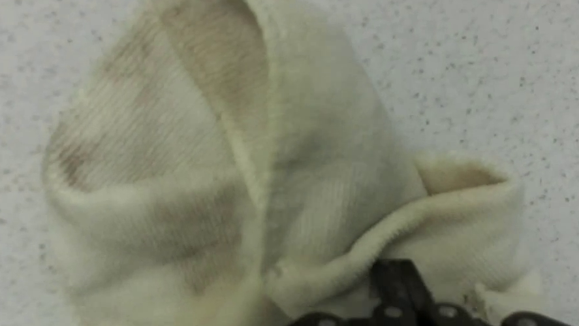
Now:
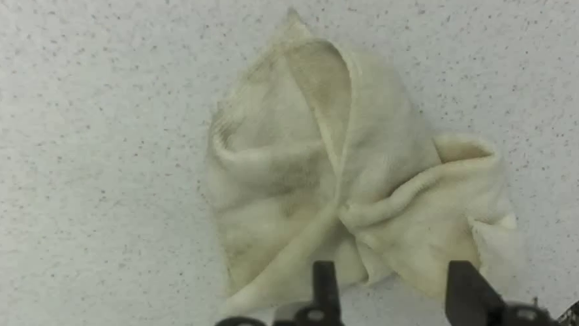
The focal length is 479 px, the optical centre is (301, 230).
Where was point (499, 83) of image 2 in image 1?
[500, 76]
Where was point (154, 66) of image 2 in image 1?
out of view
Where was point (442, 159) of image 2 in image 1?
[428, 190]
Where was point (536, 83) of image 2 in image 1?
[552, 74]
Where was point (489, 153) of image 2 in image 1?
[500, 178]
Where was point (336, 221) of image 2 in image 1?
[263, 296]
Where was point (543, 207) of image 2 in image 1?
[569, 254]
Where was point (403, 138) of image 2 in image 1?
[369, 155]
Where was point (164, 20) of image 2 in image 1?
out of view
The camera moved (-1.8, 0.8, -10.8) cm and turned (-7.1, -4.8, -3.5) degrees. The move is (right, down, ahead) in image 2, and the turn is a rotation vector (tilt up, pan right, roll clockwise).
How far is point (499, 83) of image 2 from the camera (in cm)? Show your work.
Match in image 1: (500, 76)
Lens distortion: small
With the camera's turn undone = (500, 76) rotated by (7.1, 4.8, 3.5) degrees = (572, 14)
Shift in x = 572 − 499 = 73 px
Pixels from centre = 572 − 301 = 271 px
Depth = (focal length × move right − pixels from centre × move ahead) ÷ shift = (479 × (-1.8) − 271 × (-10.8)) ÷ 73 = (-862.2 − (-2926.8)) ÷ 73 = 2064.6 ÷ 73 = 28.3 cm
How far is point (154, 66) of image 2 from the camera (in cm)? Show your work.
Match in image 1: out of view, so can't triangulate
Depth ≈ 26.0 cm
